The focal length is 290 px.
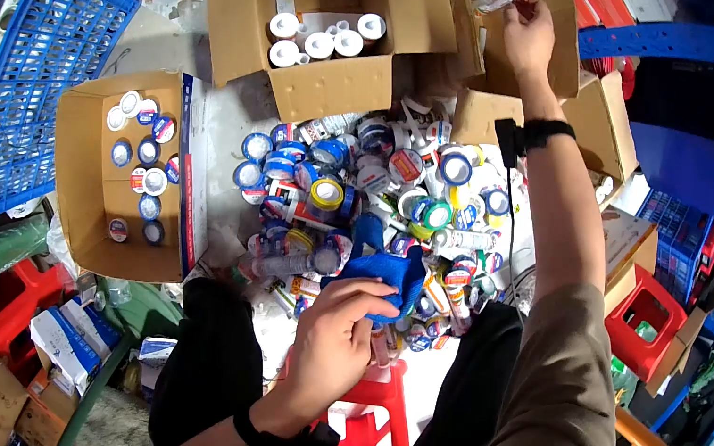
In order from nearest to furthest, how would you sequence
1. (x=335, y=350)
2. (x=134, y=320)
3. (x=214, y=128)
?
(x=335, y=350) < (x=214, y=128) < (x=134, y=320)

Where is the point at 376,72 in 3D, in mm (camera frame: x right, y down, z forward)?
(34, -241, 420)

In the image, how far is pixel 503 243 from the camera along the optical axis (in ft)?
2.640

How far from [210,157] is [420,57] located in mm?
545

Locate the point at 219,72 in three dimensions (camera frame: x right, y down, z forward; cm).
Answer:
(-22.7, -25.7, 40.3)

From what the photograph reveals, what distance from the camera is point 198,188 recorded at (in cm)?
59.9

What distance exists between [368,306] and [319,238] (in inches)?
15.45

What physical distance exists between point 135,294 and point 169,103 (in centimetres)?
57.1

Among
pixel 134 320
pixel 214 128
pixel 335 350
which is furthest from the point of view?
pixel 134 320

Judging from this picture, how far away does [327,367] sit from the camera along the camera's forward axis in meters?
0.228

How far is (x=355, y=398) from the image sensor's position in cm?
73.7

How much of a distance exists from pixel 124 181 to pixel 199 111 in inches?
12.41

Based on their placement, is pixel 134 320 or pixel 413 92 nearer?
pixel 413 92

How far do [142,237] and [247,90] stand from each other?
0.491m

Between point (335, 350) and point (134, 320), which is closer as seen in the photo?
point (335, 350)

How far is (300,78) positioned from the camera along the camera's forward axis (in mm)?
410

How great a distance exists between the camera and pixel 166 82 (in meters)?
0.564

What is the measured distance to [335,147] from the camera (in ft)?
1.967

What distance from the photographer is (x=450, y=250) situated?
665mm

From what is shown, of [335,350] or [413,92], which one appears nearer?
[335,350]

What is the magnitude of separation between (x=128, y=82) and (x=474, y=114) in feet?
2.619

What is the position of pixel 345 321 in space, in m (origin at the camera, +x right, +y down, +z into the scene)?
(-0.010, 0.084, 0.239)

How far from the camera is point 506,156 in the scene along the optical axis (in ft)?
1.152
